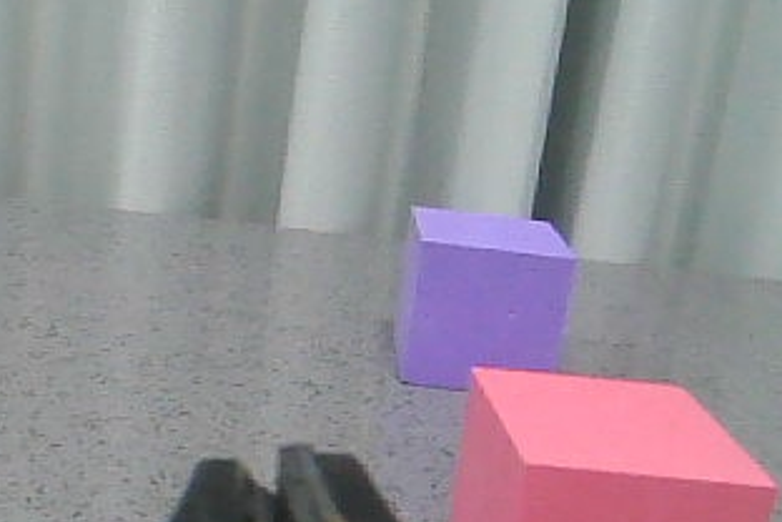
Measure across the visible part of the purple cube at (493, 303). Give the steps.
Real span ~ 6.4 cm
Edge pixels: (403, 293), (567, 312)
Span in the image = sqrt((567 - 403)**2 + (312 - 293)**2) = 165 px
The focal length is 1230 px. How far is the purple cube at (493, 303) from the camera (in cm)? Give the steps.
Distance from the camera = focal length * real span / span in the image = 1230 * 6.4 / 165 = 47.7 cm
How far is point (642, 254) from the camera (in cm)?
74.0
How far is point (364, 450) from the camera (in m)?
0.43
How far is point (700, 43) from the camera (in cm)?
72.3
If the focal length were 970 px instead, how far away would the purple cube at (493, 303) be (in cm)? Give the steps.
Distance from the camera = focal length * real span / span in the image = 970 * 6.4 / 165 = 37.6 cm
